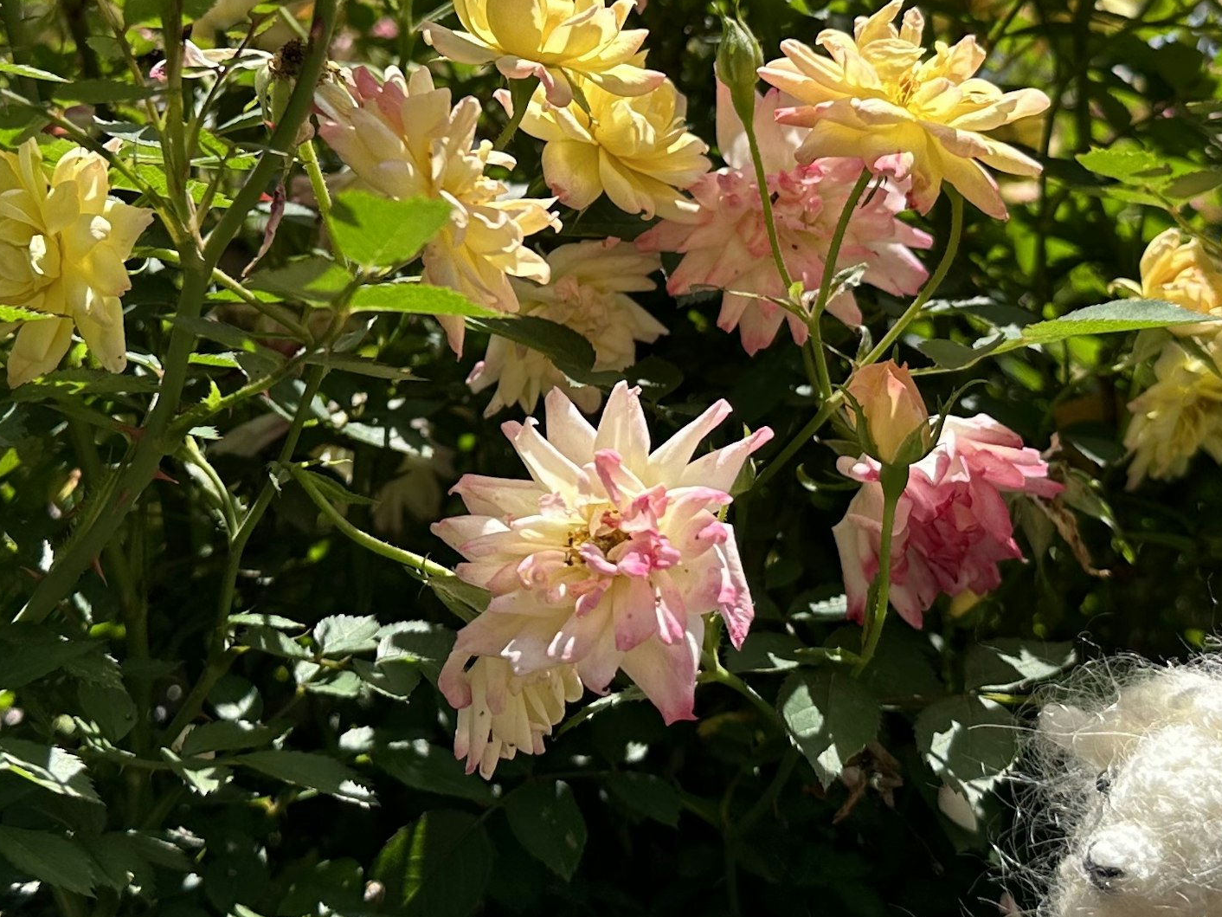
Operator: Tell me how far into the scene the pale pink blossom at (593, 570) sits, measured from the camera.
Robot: ~14.6 inches
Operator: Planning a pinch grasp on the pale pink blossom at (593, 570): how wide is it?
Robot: ~1.7 inches
